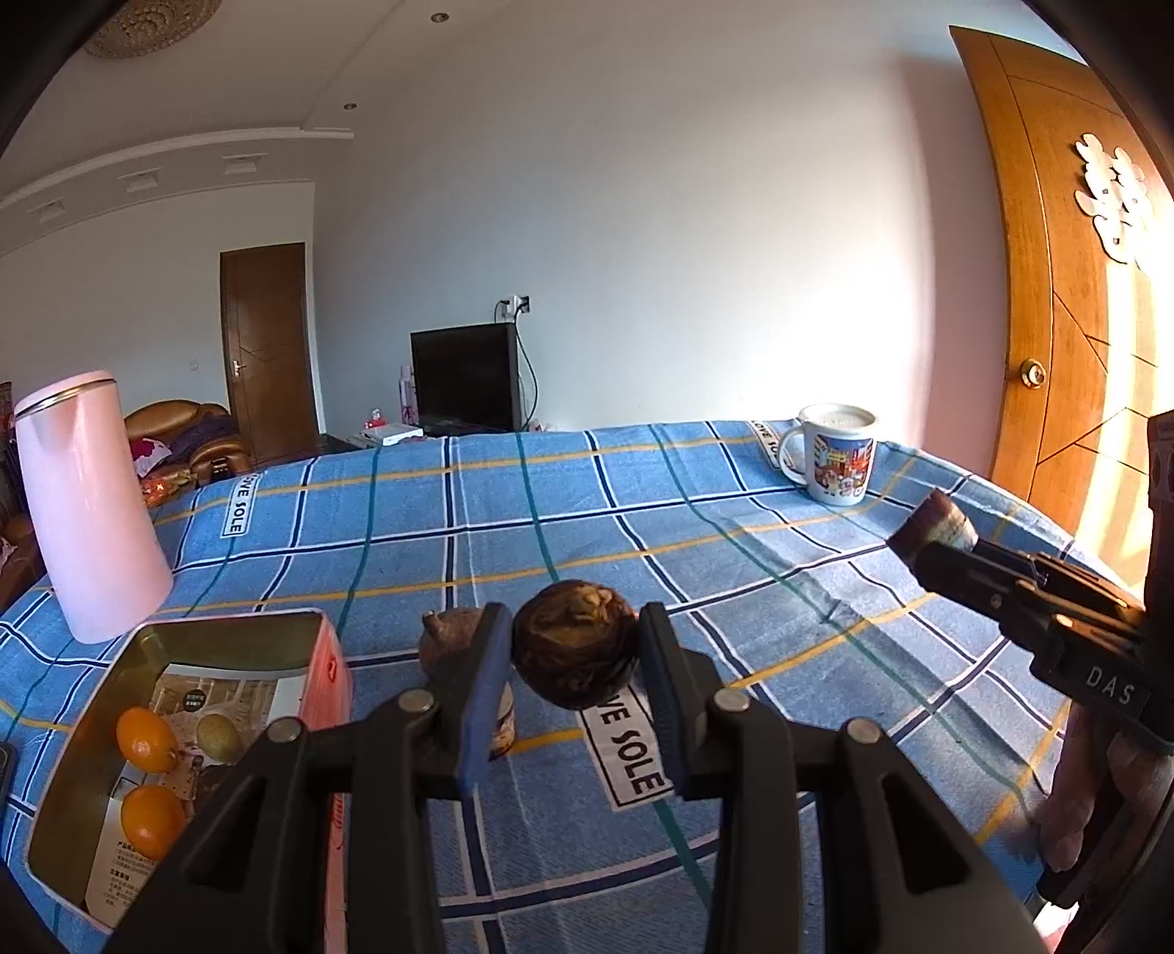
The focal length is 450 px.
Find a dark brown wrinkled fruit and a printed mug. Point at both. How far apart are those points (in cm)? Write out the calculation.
Dark brown wrinkled fruit: pixel (574, 644), depth ≈ 11.4 cm
Printed mug: pixel (837, 456), depth ≈ 41.8 cm
Offset in the image plane ≈ 29.4 cm
Depth offset = 41.8 − 11.4 = 30.4 cm
Distance = √(offset in the image plane² + depth offset²) = √(29.4² + 30.4²) = 42.3 cm
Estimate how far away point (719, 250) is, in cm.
111.7
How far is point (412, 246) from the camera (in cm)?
214.3
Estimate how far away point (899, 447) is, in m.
0.463
